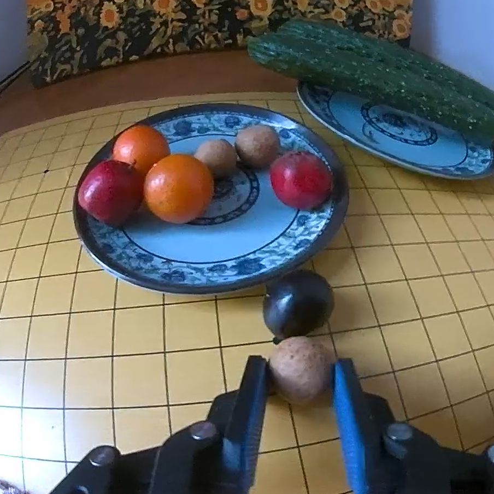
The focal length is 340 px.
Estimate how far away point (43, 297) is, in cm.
12.9
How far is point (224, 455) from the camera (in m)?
0.072
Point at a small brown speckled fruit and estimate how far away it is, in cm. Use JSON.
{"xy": [299, 362], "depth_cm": 11.0}
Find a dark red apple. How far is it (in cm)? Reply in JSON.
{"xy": [299, 175], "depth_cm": 15.1}
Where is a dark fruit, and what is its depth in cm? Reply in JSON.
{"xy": [299, 300], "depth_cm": 12.2}
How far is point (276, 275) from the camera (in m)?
0.134
